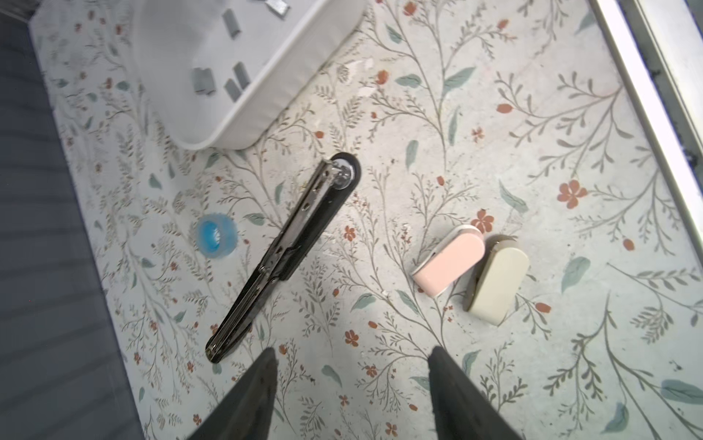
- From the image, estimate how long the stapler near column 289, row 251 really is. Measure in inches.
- About 11.3in, I think.
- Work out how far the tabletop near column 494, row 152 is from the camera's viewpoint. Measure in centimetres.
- Estimated at 20.5cm.
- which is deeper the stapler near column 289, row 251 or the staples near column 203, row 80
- The staples is the farther one.
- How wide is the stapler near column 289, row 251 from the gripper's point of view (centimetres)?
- Something like 3.8cm.
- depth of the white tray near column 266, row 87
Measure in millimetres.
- I'd say 221mm.
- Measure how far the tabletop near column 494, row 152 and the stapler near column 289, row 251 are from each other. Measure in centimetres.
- Around 20.7cm, point to point.
